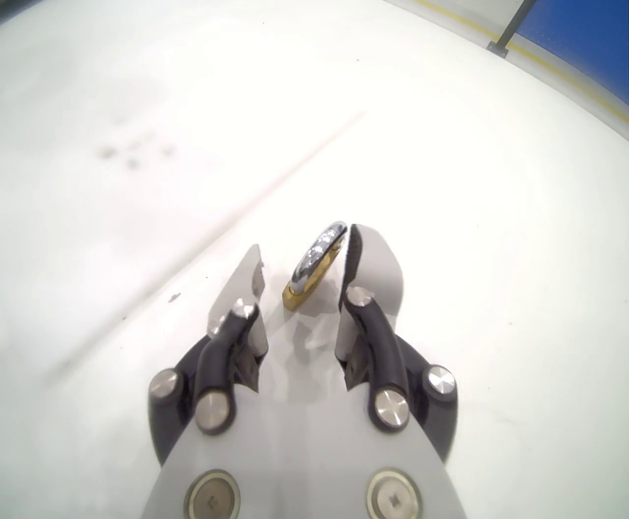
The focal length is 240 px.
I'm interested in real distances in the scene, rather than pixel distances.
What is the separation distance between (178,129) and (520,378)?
30.7 cm

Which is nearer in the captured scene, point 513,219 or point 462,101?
point 513,219

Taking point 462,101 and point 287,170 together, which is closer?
point 287,170

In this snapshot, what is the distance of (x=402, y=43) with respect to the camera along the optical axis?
257 millimetres

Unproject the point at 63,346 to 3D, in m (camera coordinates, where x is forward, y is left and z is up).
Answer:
(0.128, 0.148, -0.059)

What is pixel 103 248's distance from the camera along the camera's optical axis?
0.491 feet

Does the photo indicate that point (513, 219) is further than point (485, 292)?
Yes

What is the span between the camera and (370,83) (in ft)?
0.743

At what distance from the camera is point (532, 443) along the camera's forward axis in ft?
0.427

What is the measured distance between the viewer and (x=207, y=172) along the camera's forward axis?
0.177m

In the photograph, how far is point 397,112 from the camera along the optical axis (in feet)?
0.707

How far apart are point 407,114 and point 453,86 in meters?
0.075

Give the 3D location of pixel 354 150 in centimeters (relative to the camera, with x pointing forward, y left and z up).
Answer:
(19.5, -3.4, 8.0)

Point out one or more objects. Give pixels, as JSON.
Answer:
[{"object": "lock", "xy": [310, 276]}]

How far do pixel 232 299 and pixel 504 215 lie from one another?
0.700 feet

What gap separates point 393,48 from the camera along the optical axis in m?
0.251

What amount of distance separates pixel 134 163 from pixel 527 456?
1.088ft

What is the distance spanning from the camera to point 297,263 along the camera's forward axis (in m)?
0.158
